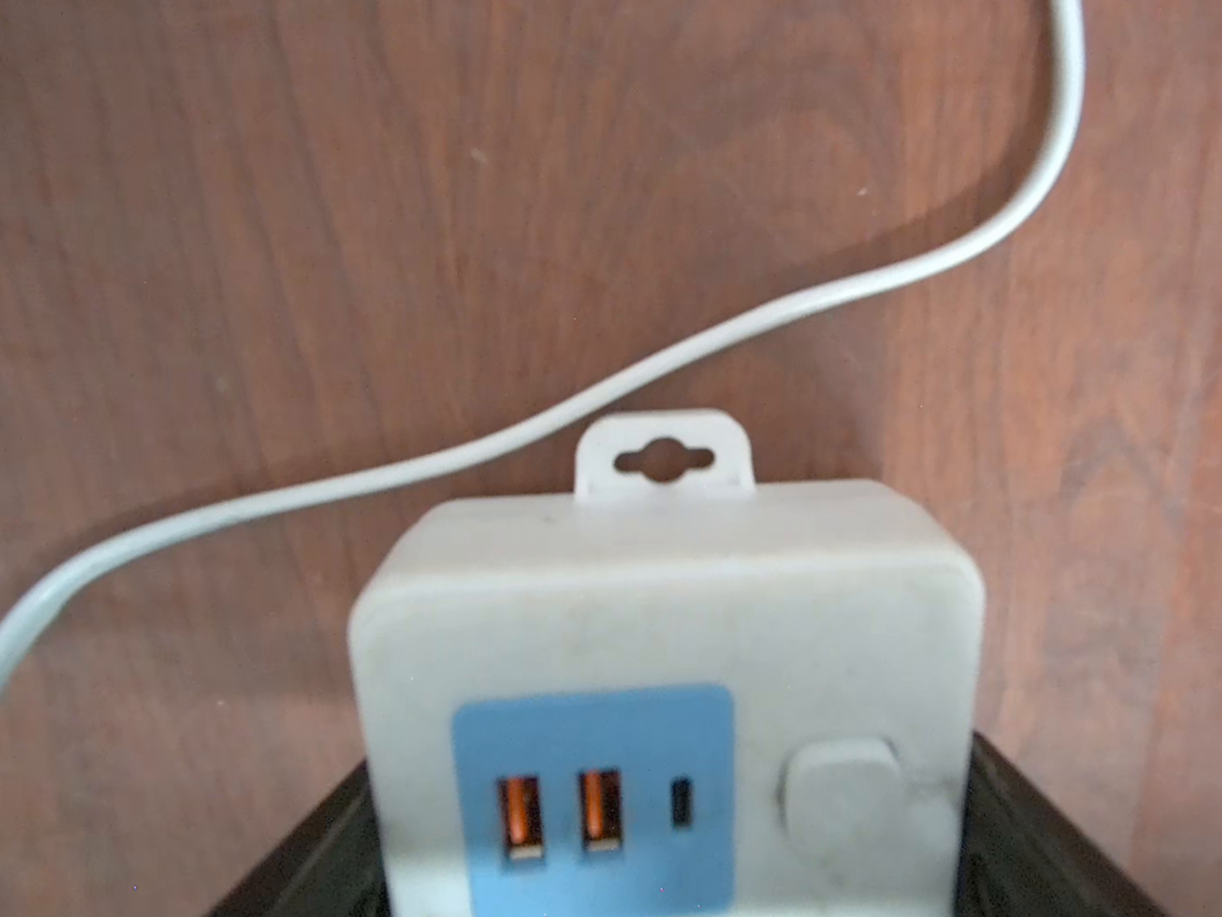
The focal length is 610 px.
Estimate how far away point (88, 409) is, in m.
0.09
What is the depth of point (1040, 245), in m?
0.10
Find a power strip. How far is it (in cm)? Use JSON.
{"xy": [663, 675], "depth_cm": 6.7}
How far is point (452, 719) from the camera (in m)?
0.07
